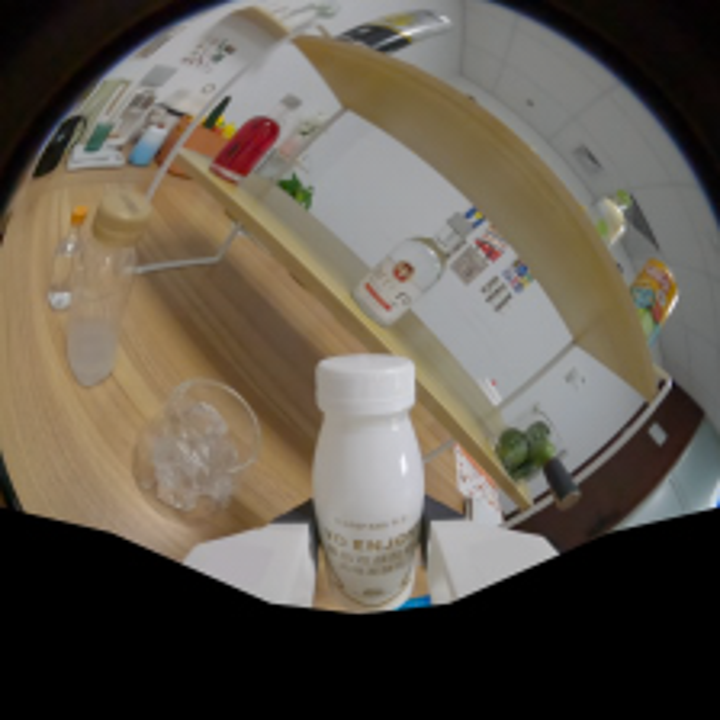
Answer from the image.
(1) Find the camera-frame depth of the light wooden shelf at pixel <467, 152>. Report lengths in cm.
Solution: About 17.6 cm.
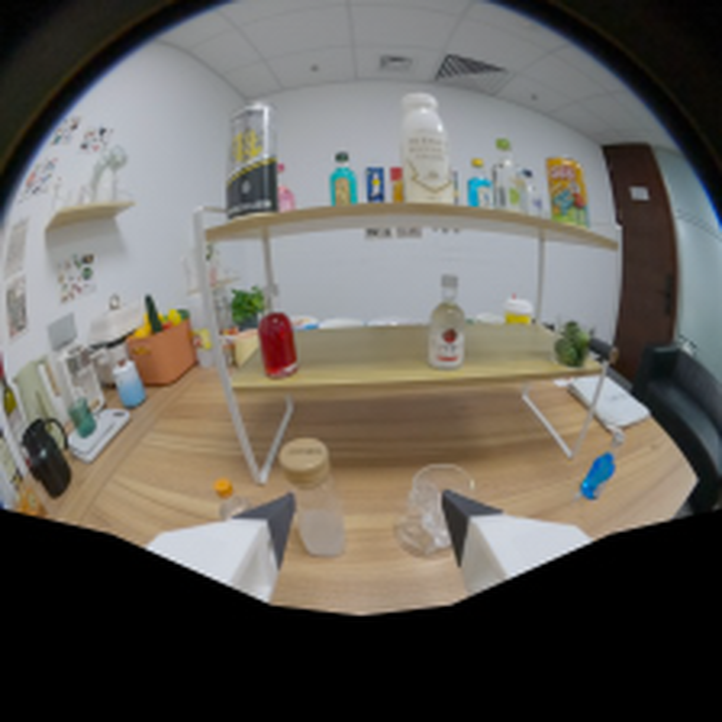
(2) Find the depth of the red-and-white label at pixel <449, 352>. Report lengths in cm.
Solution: About 28.4 cm.
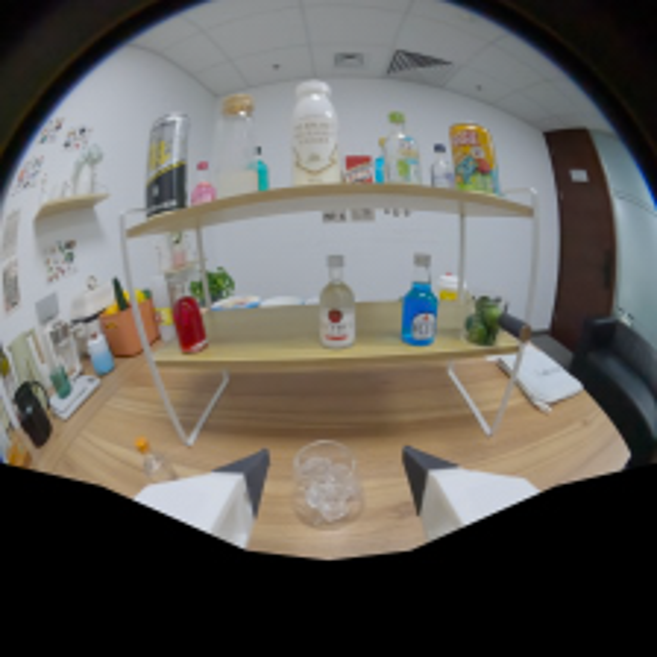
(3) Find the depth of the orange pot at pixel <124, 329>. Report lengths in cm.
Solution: About 58.4 cm.
